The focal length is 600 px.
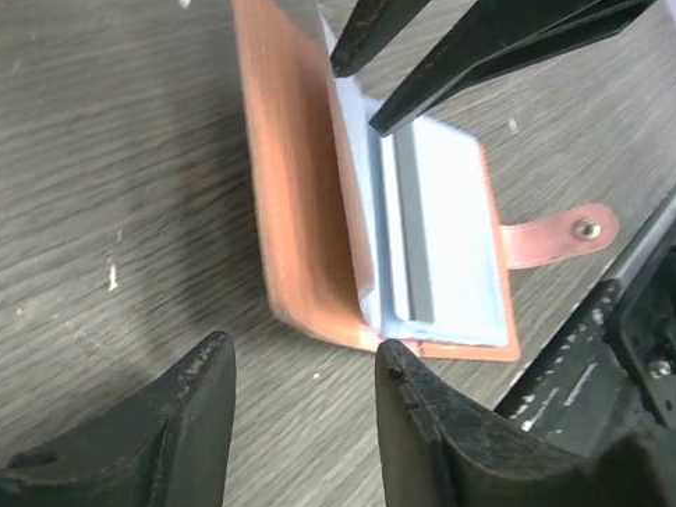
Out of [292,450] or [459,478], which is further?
[292,450]

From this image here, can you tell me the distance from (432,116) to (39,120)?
173mm

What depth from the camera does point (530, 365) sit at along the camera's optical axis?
0.275m

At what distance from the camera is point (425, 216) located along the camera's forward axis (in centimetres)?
23.2

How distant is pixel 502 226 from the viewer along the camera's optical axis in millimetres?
284

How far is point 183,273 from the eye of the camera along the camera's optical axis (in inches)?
6.88

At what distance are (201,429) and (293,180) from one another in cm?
8.5

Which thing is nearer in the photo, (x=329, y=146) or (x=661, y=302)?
(x=329, y=146)

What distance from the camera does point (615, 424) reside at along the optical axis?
29.9 centimetres

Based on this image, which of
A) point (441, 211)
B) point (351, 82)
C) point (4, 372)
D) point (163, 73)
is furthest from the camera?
point (441, 211)

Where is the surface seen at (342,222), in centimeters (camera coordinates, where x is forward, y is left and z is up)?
(19.0, -0.1, 1.0)

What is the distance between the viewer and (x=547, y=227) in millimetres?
280

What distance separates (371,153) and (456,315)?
0.068 m

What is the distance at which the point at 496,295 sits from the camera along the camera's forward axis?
25.2cm

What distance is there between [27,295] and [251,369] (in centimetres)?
6.6

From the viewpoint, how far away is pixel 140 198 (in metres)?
0.173

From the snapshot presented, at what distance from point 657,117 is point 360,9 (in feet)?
1.252

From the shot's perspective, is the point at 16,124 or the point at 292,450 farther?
the point at 292,450

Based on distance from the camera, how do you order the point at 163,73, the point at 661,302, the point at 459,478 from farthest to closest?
the point at 661,302
the point at 163,73
the point at 459,478

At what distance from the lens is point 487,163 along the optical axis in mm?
296

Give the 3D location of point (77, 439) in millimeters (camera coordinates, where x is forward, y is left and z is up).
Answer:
(82, 37, -26)

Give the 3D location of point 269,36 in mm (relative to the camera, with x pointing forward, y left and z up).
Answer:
(180, 20, 64)

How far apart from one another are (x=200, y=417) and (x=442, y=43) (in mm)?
112
